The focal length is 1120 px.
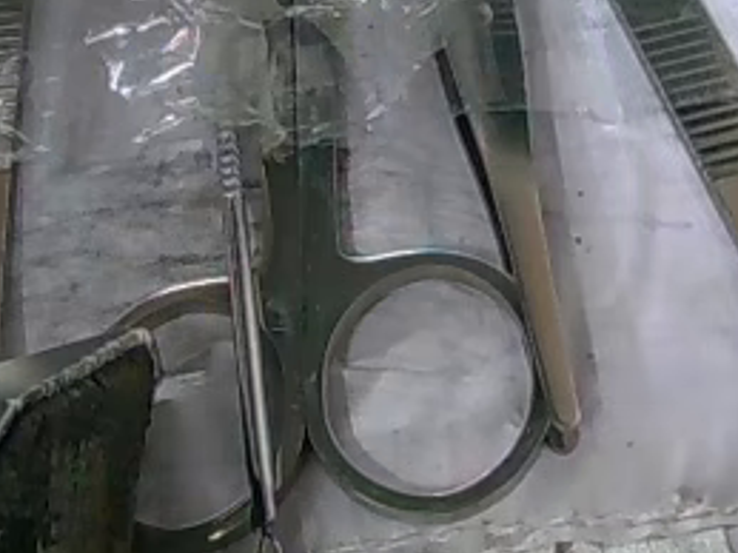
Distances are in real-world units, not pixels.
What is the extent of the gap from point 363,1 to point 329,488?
59mm

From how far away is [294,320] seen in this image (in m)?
0.100

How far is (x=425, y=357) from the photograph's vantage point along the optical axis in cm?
10.0

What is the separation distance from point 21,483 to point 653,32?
0.081 metres

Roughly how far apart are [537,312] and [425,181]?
0.80 inches

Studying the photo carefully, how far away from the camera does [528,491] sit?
0.298 ft

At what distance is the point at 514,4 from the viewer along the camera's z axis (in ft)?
0.405

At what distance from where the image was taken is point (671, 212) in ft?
0.345

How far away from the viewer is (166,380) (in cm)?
10.1

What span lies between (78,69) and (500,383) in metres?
0.060

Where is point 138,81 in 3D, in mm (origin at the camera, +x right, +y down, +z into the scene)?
(-25, -21, 122)

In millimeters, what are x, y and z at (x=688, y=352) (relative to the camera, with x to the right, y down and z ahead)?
(28, 7, 96)

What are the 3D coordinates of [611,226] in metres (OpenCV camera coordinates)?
(0.023, -0.005, 0.105)

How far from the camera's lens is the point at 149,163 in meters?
0.115

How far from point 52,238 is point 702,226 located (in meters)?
0.063

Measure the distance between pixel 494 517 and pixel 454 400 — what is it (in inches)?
0.45

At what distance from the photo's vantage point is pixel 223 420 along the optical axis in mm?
98

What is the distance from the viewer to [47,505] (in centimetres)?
7.5
